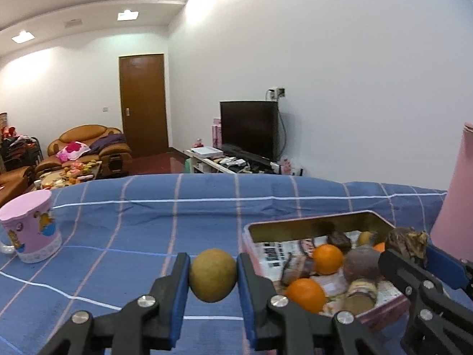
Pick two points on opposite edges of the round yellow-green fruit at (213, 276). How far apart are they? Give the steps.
True size ≈ 2.8 cm
Edge pixels: (213, 248), (213, 302)
Size in the image = 302 - 248 = 54 px
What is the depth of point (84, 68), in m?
2.987
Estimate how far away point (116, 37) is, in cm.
301.4
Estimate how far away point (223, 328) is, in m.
0.173
